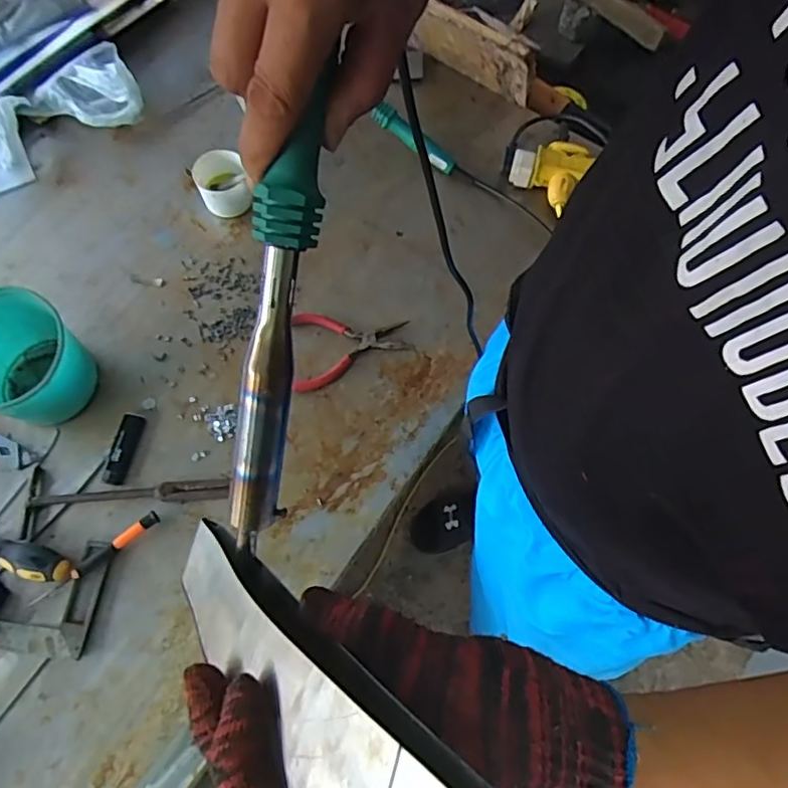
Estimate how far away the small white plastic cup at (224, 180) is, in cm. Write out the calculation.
Opposite edges: (209, 150), (232, 218)
Actual span across the line of sight ≈ 9.2 cm
Span in the image = √((232 - 209)² + (218 - 150)²) = 72 px
Focal length ≈ 600 px
Depth = focal length × actual span / span in the image = 600 × 9.2 / 72 = 76.7 cm
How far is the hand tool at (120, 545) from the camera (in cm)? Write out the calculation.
Opposite edges: (71, 577), (158, 514)
Actual span across the line of sight ≈ 11.1 cm
Span in the image = √((158 - 71)² + (577 - 514)²) = 107 px
Depth = focal length × actual span / span in the image = 600 × 11.1 / 107 = 62.2 cm
